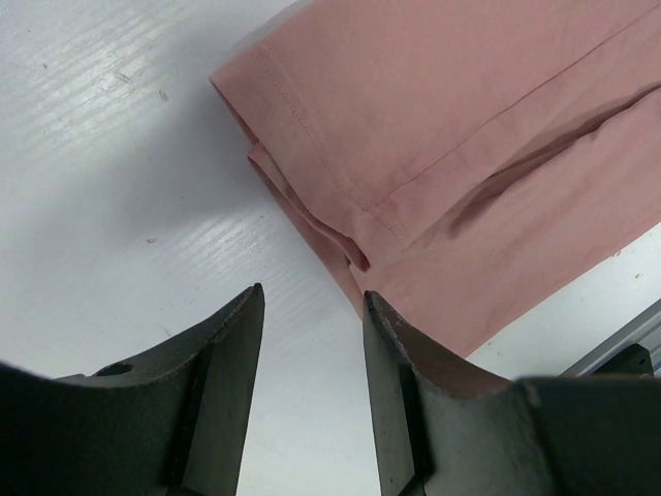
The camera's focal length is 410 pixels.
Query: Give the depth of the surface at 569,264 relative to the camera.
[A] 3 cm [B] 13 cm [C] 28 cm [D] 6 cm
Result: C
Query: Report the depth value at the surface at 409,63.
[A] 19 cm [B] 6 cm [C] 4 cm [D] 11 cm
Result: A
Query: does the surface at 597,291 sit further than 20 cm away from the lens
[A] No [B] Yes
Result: B
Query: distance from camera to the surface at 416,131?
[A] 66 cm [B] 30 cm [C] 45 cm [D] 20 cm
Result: D
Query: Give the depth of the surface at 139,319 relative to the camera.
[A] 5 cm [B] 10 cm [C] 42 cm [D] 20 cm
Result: D
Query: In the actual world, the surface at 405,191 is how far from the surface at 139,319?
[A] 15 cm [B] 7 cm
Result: A
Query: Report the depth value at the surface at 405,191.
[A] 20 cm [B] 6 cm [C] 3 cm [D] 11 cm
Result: A
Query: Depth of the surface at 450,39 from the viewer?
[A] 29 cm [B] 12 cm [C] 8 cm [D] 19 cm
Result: D
